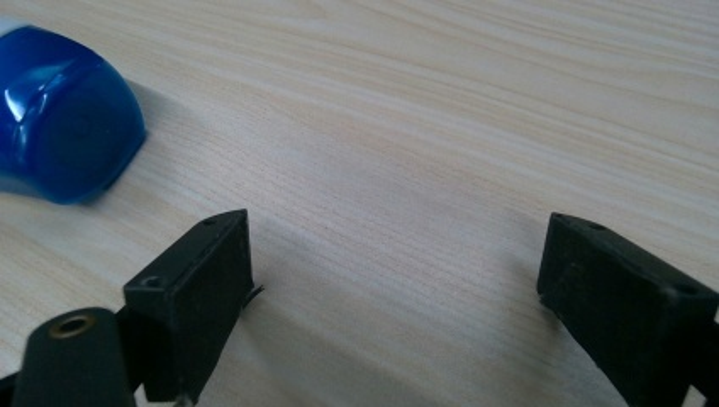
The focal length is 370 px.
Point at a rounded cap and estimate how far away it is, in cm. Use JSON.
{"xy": [60, 119], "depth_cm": 9.6}
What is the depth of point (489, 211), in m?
0.11
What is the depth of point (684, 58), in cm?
14.7
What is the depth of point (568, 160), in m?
0.12
